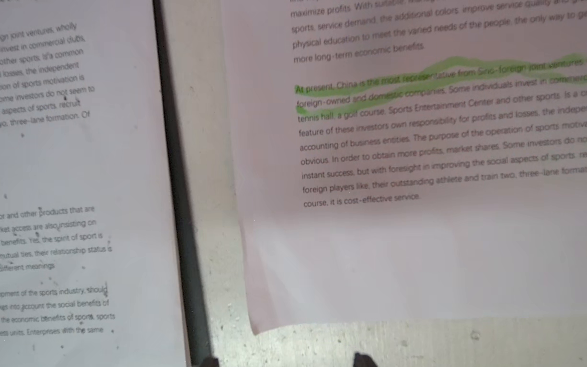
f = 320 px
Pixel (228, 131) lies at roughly 6 in from the camera.
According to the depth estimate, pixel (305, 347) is 7 in from the camera.
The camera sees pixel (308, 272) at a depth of 6 in.
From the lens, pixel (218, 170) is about 6 in away.
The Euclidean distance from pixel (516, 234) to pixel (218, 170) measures 6 in.
